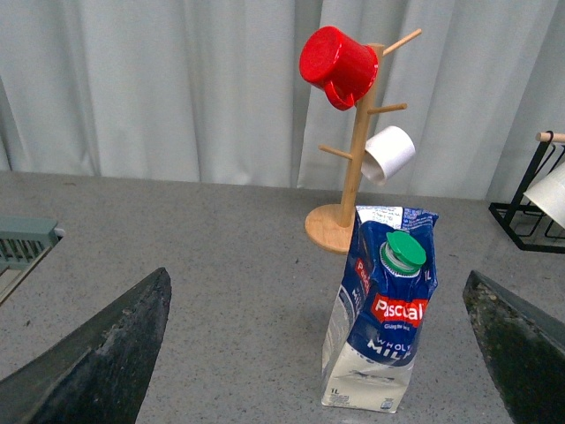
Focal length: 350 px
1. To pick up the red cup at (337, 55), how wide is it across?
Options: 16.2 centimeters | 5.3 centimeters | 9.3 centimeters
9.3 centimeters
